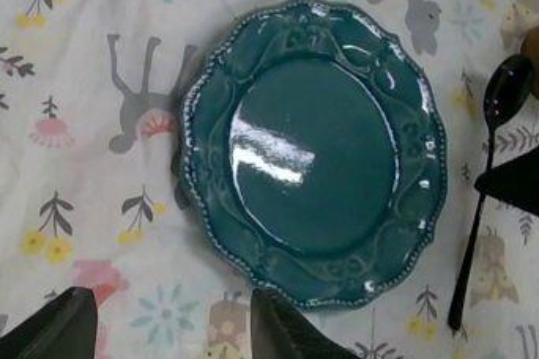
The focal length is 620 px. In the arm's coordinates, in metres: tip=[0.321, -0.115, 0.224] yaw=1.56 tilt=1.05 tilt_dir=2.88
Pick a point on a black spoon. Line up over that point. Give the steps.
Black spoon: pixel (509, 85)
Going straight down, the gripper lands at: (34, 298)
Gap right in the picture ≈ 0.348 m
Gap up in the picture ≈ 0.161 m
Picture right, in the arm's axes = (cos(yaw), sin(yaw)) = (cos(1.56), sin(1.56)) = (0.011, 1.000)
Picture up, in the arm's axes = (-sin(yaw), cos(yaw)) = (-1.000, 0.011)
Move = gap right × picture right + gap up × picture up = 0.348 × (0.011, 1.000) + 0.161 × (-1.000, 0.011) = (-0.157, 0.350) m
Goal = tip + move = (0.321, -0.115) + (-0.157, 0.350) = (0.164, 0.235) m
Length of the move = √((-0.157)² + 0.350²) = 0.384 m
Lined up before the move (within 0.02 m)? 0.384 ≥ 0.02, so no
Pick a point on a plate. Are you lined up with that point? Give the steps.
Plate: pixel (312, 133)
Going straight down, the gripper lands at: (34, 298)
Gap right in the picture ≈ 0.179 m
Gap up in the picture ≈ 0.110 m
Picture right, in the arm's axes = (cos(yaw), sin(yaw)) = (cos(1.56), sin(1.56)) = (0.011, 1.000)
Picture up, in the arm's axes = (-sin(yaw), cos(yaw)) = (-1.000, 0.011)
Move = gap right × picture right + gap up × picture up = 0.179 × (0.011, 1.000) + 0.110 × (-1.000, 0.011) = (-0.108, 0.180) m
Goal = tip + move = (0.321, -0.115) + (-0.108, 0.180) = (0.213, 0.065) m
Length of the move = √((-0.108)² + 0.180²) = 0.210 m
Lined up (within 0.02 m)? 0.210 ≥ 0.02, so no
